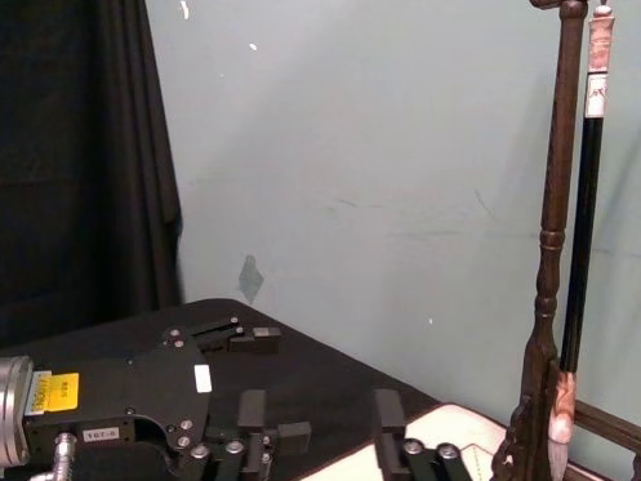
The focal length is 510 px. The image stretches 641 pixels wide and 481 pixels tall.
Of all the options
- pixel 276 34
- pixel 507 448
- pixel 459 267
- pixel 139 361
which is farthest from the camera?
pixel 276 34

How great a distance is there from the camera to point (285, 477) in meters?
0.40

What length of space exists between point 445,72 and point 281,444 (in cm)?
34.4

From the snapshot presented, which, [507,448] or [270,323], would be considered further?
[270,323]

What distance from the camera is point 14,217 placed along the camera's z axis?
2.574ft

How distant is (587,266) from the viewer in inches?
10.51

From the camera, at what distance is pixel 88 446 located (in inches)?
10.27

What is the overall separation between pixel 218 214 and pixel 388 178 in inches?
14.31

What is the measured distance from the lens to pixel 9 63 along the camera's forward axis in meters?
0.75

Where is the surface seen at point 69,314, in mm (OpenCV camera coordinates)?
(-441, 129, 866)

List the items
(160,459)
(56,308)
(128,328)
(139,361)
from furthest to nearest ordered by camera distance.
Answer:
1. (56,308)
2. (128,328)
3. (160,459)
4. (139,361)

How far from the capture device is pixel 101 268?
900 millimetres

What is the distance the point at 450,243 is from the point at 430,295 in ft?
0.20

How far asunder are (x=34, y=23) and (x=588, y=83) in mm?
824

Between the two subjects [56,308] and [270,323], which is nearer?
[270,323]

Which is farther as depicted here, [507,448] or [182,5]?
[182,5]

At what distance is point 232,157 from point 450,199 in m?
0.38

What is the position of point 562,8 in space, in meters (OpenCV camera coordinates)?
(0.125, -0.120, 0.269)

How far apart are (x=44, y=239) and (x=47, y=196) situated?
7.1 centimetres

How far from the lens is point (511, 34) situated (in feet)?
1.33

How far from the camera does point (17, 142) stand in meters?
0.78

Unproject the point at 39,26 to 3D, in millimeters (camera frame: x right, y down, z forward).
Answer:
(-443, -337, 778)

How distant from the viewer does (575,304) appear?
271 millimetres
